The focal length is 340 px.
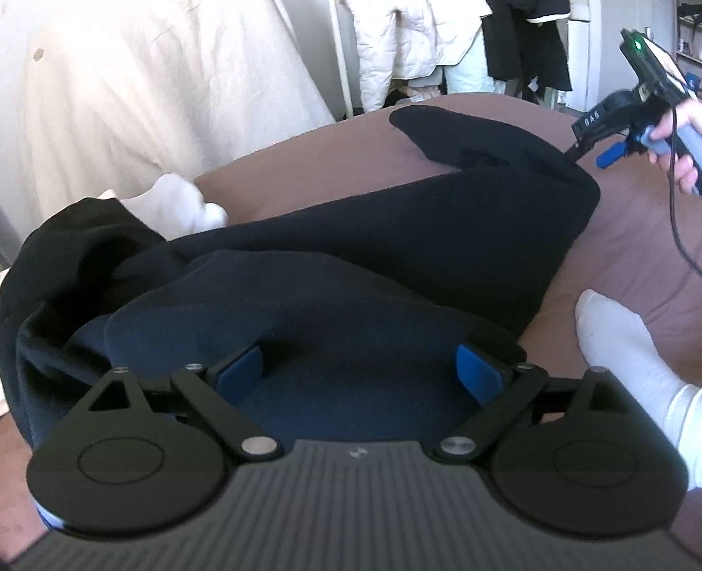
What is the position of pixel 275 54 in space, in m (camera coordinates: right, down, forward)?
(-0.214, -0.632, 0.770)

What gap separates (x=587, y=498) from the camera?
0.132ft

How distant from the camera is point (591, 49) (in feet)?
6.153

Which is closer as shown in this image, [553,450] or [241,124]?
[553,450]

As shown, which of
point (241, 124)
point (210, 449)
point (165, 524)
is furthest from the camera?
point (241, 124)

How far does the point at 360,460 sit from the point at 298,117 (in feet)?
3.265

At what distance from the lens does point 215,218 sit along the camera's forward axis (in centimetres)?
40.2

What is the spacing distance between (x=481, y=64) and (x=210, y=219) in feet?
3.808

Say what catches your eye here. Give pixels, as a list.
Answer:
- brown bed (317, 161)
- dark navy garment (398, 242)
- white sock (625, 346)

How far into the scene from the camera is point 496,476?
51 mm

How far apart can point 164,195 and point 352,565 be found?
48.1cm

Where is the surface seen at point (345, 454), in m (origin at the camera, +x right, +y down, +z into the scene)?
(-0.001, 0.033, 0.061)

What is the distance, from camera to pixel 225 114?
0.796 metres

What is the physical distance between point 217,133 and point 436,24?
820mm

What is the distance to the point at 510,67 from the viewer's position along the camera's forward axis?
3.430 ft

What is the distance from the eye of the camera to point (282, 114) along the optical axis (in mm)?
871

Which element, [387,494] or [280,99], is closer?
[387,494]

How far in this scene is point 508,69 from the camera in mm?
1045
